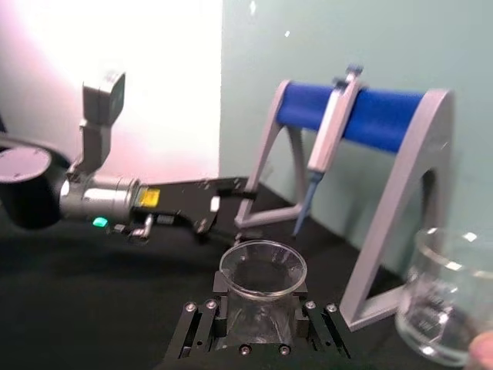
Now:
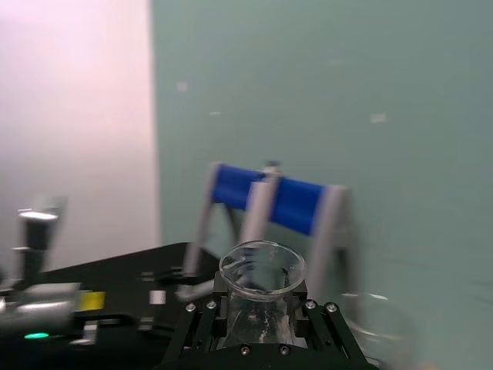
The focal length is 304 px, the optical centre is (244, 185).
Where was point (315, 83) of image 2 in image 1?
out of view
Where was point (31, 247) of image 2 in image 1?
[90, 121]
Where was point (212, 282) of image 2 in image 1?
[269, 213]
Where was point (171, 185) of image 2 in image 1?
[233, 120]
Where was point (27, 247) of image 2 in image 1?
[85, 120]
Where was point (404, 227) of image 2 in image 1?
out of view
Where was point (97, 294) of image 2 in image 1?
[154, 191]
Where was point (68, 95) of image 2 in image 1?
[138, 21]
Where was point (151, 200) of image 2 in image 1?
[212, 137]
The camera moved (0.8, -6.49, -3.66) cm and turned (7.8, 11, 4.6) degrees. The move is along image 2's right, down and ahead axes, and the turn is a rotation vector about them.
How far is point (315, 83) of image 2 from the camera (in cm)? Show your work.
Match in image 1: out of view, so can't triangulate
Depth by eye ≈ 49.7 cm
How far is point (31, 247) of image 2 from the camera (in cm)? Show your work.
Match in image 1: (90, 121)
Lens distortion: small
Corrected for the turn = (90, 121) rotated by (-7.8, -11, -4.6) degrees = (8, 174)
Shift in y = 174 − 247 = -73 px
Pixels from centre = 174 − 185 = -11 px
Depth = (focal length × move down − pixels from centre × move ahead) ÷ shift = (304 × (-6.49) − (-11) × (-3.66)) ÷ (-73) = (-1972.96 − 40.26) ÷ (-73) = -2013.22 ÷ (-73) = 27.6 cm
